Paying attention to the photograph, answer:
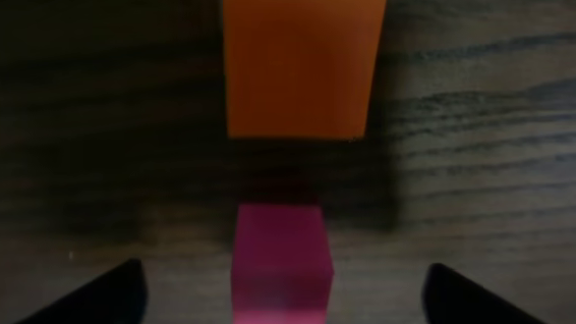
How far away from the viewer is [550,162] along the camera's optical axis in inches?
3.93

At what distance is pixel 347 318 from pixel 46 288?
11.4 centimetres

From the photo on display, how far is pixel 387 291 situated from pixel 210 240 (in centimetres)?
6.9

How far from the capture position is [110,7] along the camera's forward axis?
0.073m

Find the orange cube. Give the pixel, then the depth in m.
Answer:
(303,59), 0.057 m

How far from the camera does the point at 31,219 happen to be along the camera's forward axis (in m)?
0.101

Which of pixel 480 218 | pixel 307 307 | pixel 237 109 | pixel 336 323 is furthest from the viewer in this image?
pixel 336 323

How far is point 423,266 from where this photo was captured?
4.68 inches

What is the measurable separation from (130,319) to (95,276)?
0.035 m

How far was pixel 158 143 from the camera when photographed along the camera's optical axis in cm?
9.0

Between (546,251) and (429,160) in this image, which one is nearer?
(429,160)

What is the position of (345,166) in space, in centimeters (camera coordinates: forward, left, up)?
(9.7, -1.7, -0.1)

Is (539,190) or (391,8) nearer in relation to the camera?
(391,8)

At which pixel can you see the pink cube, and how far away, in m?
(281,267), 0.082 m

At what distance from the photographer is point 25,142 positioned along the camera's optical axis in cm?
8.8

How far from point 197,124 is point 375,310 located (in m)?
0.099

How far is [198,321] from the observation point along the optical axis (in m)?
0.129

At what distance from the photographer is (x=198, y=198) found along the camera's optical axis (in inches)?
3.94

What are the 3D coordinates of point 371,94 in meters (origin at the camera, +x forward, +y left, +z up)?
(0.086, -0.022, 0.018)
